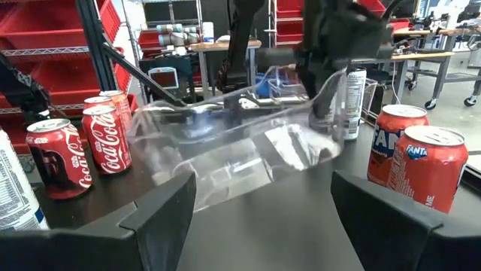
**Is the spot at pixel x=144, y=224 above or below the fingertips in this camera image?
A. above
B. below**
B

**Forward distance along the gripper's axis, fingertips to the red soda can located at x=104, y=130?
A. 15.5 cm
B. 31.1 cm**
B

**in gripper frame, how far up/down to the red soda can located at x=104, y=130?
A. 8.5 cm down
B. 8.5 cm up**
A

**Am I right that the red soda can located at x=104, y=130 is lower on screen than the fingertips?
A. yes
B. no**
B

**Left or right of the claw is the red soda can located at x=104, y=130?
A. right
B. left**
B

